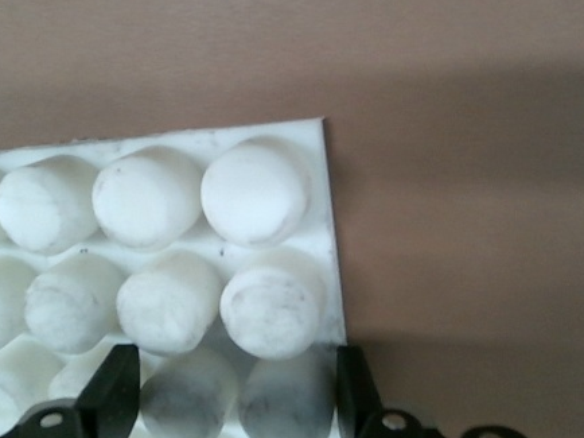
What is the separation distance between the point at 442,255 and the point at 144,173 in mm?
84

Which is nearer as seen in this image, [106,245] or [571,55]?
[571,55]

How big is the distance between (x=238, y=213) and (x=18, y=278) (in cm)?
8.4

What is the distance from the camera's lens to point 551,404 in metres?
0.156

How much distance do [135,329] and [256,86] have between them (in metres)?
0.076

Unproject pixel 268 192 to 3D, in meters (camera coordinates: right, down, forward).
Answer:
(-0.006, -0.007, 0.128)

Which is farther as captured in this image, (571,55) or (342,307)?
(342,307)

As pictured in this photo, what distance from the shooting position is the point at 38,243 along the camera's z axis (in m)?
0.146

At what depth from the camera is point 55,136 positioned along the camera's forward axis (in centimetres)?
16.1

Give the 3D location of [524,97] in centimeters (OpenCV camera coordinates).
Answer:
(5.9, -3.1, 13.1)

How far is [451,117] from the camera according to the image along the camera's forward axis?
136 mm

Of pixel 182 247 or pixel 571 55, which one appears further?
pixel 182 247

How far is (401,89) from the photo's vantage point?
13.6cm

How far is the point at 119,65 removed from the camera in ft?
0.490

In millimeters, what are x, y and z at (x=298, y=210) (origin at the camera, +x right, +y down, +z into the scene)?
(1, -2, 131)

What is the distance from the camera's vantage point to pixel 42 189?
0.463ft

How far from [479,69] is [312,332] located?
0.264 feet

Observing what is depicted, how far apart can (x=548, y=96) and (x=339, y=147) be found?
5.4 cm

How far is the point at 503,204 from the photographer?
0.460 ft

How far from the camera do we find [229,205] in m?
0.130

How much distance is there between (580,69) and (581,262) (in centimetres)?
5.0
